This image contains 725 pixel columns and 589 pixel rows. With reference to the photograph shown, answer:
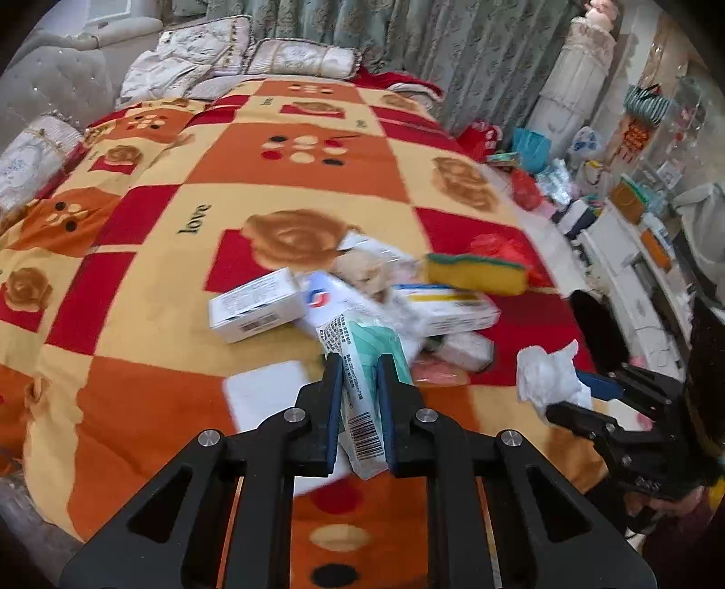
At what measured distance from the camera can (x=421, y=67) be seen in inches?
59.58

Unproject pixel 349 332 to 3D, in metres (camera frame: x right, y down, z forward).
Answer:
(-0.004, 0.016, 0.122)

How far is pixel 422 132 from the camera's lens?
2.032 feet

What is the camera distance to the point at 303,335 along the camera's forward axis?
0.758 feet

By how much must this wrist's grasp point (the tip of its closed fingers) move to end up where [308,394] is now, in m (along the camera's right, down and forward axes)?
(-0.017, -0.002, -0.042)

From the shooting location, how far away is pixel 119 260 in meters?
0.227

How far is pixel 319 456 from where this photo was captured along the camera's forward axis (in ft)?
0.209

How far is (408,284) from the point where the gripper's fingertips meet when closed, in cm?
10.4

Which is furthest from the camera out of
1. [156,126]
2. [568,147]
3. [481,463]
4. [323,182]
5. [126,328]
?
[568,147]

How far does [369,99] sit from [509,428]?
924 millimetres

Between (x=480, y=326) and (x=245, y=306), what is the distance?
20.6 cm

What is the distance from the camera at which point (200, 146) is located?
39.0 cm

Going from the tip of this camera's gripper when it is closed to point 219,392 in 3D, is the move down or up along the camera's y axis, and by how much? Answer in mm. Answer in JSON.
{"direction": "down", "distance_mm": 39}

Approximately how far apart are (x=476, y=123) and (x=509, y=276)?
2.225 meters

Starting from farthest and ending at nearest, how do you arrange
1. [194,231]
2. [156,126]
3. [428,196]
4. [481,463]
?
[156,126] > [428,196] > [194,231] > [481,463]

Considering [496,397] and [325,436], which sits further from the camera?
[496,397]

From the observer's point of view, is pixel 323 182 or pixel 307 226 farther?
pixel 323 182

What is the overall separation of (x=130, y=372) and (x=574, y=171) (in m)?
2.591

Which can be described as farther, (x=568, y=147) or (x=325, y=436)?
(x=568, y=147)

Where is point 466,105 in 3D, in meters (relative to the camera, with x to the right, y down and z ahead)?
(0.868, -1.545, 1.759)

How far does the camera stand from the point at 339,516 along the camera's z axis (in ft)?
0.487

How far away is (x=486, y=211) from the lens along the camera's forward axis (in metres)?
0.431

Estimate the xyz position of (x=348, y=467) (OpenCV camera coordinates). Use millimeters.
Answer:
(-6, 108, 153)

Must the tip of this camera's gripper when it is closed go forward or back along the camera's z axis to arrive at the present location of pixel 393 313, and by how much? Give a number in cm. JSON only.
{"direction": "forward", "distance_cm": 8.1}

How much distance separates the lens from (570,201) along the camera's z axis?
153.9 cm

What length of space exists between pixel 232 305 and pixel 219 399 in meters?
0.073

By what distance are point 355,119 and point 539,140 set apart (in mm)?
1962
